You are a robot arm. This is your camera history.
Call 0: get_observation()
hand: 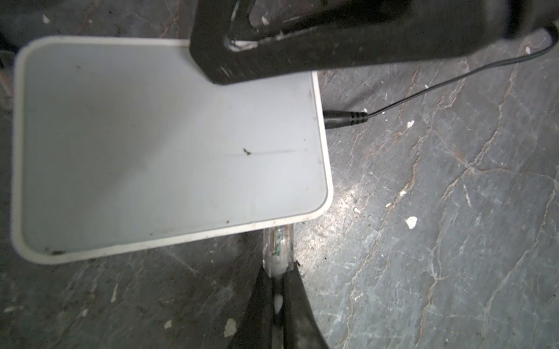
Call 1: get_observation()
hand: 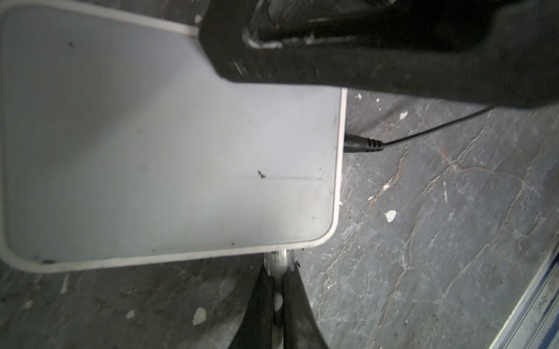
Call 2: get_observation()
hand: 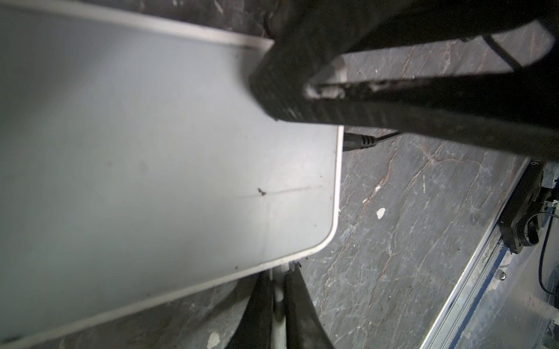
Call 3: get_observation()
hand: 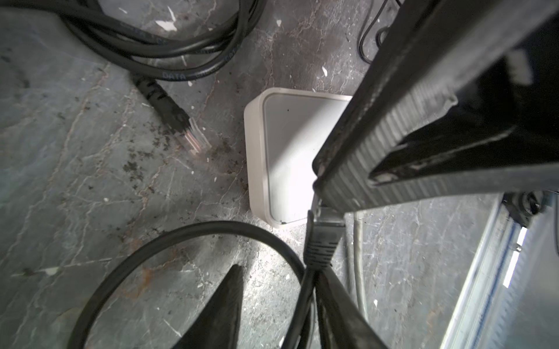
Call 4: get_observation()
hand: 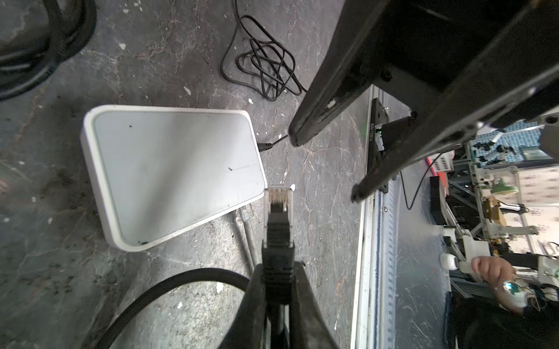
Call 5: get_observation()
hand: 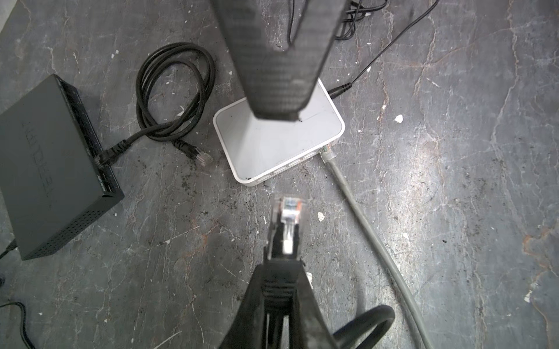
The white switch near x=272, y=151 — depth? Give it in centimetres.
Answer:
16.7 cm
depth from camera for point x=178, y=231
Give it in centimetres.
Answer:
19.7 cm
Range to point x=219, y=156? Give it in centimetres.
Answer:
20.4 cm
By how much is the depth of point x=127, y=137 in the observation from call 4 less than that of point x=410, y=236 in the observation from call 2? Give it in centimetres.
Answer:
4.6 cm
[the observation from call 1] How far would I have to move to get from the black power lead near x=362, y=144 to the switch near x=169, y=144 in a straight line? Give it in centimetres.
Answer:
8.6 cm
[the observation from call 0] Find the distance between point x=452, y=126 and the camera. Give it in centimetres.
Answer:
12.7 cm
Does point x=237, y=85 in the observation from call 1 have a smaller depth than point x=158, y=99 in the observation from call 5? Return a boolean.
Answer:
true
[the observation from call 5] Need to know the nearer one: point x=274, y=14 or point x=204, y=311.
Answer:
point x=204, y=311
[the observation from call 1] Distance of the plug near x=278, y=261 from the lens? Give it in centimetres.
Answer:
8.3 cm
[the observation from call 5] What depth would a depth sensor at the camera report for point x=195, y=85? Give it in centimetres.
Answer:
22.2 cm
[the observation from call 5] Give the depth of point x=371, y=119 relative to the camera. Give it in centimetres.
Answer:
18.7 cm
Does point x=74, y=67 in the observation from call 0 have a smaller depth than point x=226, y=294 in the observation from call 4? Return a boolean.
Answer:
true
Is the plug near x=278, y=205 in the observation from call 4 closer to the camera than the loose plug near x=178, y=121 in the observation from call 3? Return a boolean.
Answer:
true
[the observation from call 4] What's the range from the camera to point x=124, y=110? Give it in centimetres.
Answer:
10.1 cm
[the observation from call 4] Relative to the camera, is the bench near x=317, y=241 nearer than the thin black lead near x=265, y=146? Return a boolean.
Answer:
false
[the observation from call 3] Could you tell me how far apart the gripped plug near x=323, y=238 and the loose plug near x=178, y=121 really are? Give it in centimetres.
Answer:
8.7 cm
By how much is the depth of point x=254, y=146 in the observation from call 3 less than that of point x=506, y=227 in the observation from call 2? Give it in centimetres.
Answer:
11.2 cm
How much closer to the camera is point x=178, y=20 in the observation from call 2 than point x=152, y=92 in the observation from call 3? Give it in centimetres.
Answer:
3.3 cm
